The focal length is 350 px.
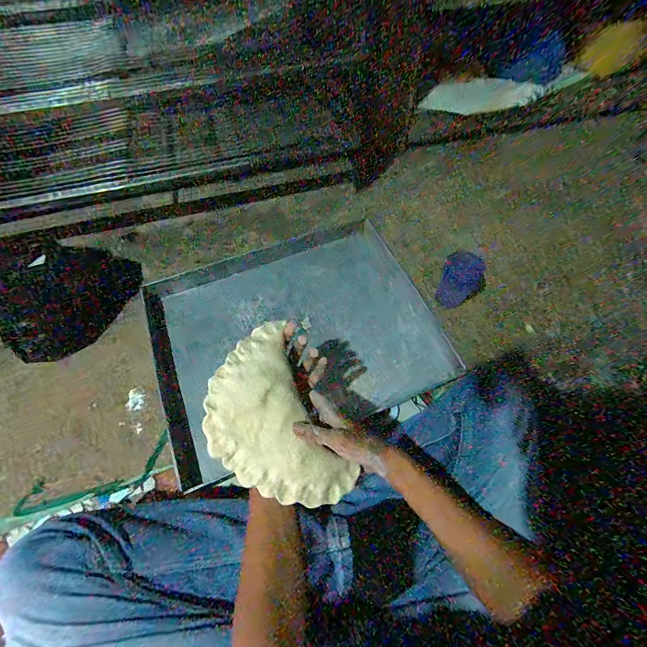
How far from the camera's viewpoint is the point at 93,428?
0.643 metres

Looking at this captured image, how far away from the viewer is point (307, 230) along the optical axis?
72.5 centimetres

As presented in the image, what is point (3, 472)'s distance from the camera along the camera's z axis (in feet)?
2.010

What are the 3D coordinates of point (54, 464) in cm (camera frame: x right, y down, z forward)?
(-47.0, 24.7, 61.7)

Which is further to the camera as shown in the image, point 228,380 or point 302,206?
point 302,206

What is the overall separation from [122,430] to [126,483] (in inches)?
3.80

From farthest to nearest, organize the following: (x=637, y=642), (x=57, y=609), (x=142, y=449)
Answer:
(x=142, y=449)
(x=57, y=609)
(x=637, y=642)

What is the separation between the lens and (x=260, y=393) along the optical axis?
0.416 m

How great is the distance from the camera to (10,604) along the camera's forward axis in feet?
1.207

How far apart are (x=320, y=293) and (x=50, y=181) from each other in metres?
0.563

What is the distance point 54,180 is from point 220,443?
63.9 centimetres

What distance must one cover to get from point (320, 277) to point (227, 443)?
0.416m

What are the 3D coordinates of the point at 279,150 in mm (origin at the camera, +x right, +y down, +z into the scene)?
(-85, -334, 680)

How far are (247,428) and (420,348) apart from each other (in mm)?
398

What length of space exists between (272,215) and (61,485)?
616mm

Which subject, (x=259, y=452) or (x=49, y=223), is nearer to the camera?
(x=259, y=452)

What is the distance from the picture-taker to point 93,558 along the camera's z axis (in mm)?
400

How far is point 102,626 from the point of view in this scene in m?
0.372

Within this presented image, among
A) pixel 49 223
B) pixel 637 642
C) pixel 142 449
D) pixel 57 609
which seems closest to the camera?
pixel 637 642

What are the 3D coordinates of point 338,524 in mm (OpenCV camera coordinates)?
(20, 263, 461)

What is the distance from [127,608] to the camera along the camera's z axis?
0.384 metres

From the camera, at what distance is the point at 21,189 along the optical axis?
664 mm

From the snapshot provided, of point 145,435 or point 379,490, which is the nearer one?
point 379,490
